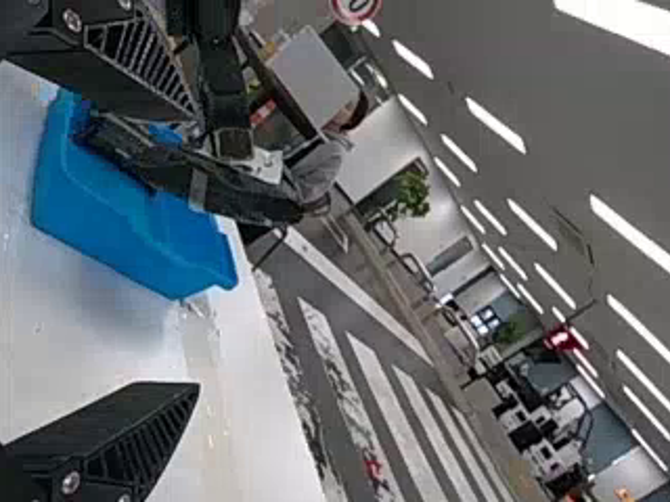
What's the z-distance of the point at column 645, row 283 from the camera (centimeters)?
~452.2 centimeters
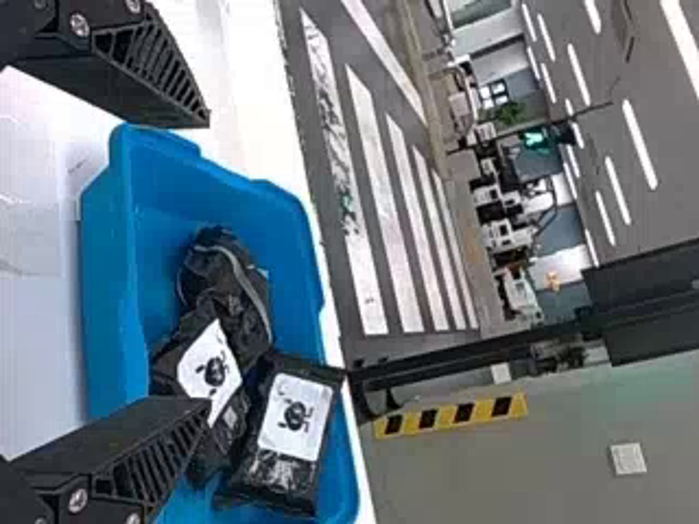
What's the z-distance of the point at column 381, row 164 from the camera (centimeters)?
~401.2 centimeters
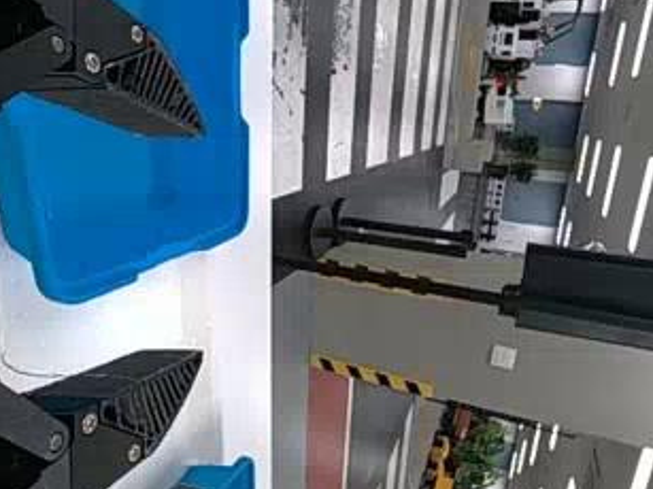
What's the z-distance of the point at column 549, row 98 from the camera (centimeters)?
~1003.9 centimeters
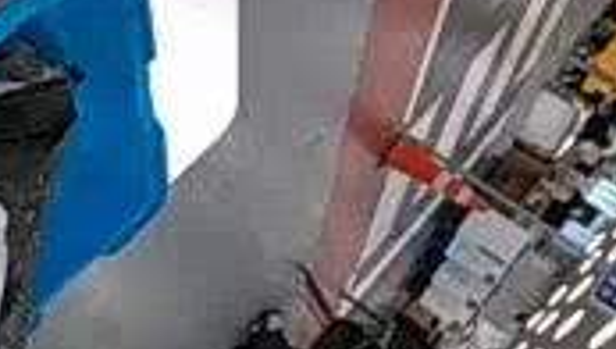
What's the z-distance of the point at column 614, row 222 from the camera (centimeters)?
~932.7 centimeters
